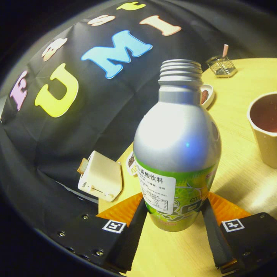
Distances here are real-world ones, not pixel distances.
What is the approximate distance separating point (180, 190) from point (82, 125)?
0.716 m

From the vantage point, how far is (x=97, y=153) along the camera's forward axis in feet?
1.736

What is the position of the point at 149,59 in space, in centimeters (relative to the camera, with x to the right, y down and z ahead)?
(2.0, -53.4, 61.3)

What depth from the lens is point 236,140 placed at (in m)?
0.197

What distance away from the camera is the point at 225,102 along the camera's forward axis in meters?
0.297

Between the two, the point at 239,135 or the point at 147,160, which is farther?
the point at 239,135

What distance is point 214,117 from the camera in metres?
0.299

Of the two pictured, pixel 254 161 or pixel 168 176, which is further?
pixel 254 161

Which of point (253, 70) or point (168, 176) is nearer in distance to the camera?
point (168, 176)

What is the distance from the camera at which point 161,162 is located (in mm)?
69

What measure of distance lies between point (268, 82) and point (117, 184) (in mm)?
628

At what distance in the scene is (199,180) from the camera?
69 mm

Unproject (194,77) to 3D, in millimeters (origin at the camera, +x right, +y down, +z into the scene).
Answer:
(31, -44, 63)

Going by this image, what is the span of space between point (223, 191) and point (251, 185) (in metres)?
0.051

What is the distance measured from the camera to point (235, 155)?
0.180 metres

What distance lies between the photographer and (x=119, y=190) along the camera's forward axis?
0.410 m

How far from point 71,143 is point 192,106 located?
776 mm
